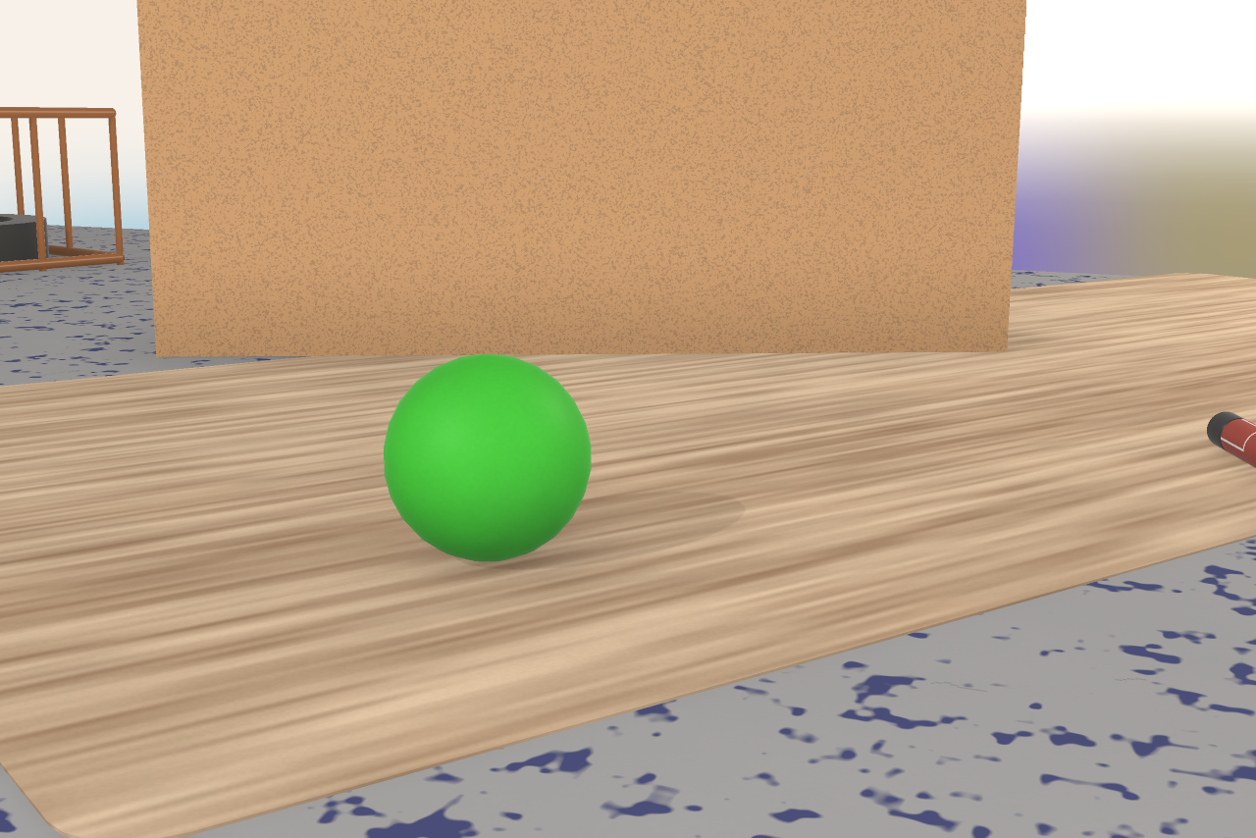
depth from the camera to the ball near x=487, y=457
About 271 mm.

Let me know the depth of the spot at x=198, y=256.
About 520 mm.

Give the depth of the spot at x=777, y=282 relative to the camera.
About 539 mm.

